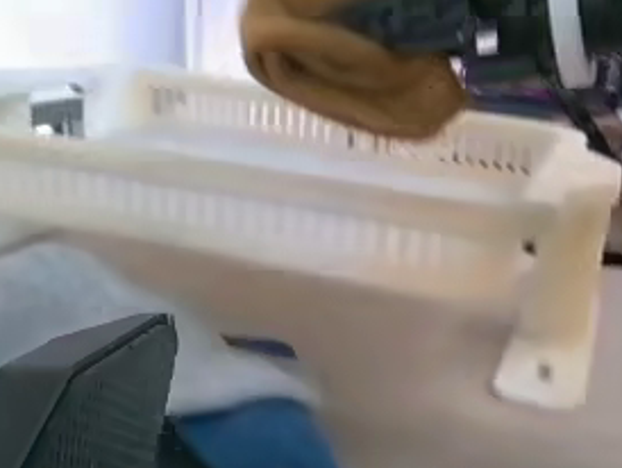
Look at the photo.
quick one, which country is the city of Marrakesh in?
Marrakesh is in Morocco.
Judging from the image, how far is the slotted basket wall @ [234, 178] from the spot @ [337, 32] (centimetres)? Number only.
7.5
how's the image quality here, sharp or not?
It's fairly blurry, with soft edges across most of the frame.
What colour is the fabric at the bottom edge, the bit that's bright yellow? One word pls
Blue
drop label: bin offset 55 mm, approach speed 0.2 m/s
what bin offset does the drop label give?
55 mm
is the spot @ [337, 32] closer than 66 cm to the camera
yes
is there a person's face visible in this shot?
No, there's no face in view.
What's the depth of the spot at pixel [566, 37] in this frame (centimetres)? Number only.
32.8
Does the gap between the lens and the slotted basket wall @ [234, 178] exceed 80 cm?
no
